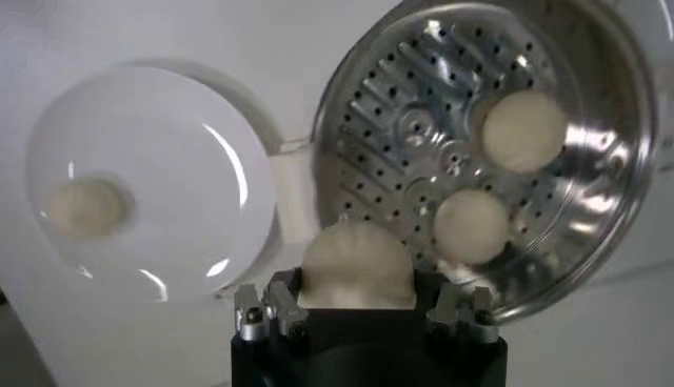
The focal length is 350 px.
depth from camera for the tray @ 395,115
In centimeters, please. 33.3 centimeters
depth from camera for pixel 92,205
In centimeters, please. 43.5 centimeters
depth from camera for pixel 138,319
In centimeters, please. 51.7 centimeters
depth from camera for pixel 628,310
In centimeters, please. 58.8 centimeters
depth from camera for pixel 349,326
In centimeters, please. 15.6 centimeters
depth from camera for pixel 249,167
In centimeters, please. 45.9 centimeters
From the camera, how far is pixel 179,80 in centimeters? 41.9 centimeters
